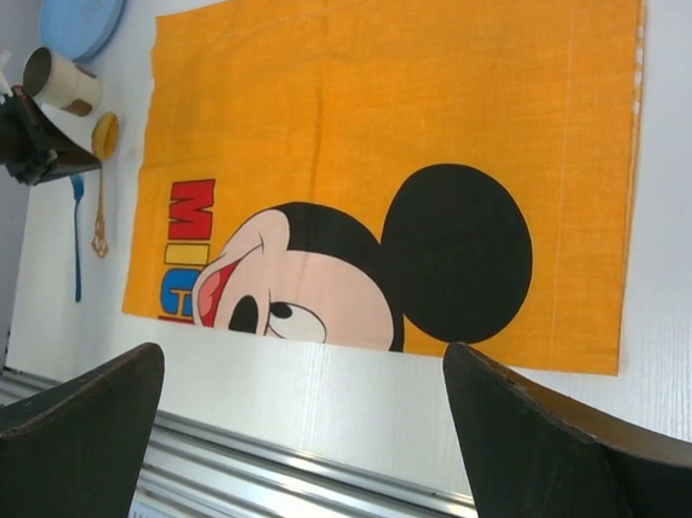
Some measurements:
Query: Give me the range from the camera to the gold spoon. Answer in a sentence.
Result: In this image, the depth of the gold spoon is roughly 69.7 cm.
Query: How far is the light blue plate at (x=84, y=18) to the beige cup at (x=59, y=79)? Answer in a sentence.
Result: From the light blue plate to the beige cup it is 17.2 cm.
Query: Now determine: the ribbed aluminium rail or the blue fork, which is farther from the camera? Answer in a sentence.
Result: When the ribbed aluminium rail and the blue fork are compared by camera distance, the farther is the blue fork.
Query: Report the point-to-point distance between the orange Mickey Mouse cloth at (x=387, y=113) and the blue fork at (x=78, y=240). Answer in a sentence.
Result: The 3D distance between the orange Mickey Mouse cloth and the blue fork comes to 50.2 cm.
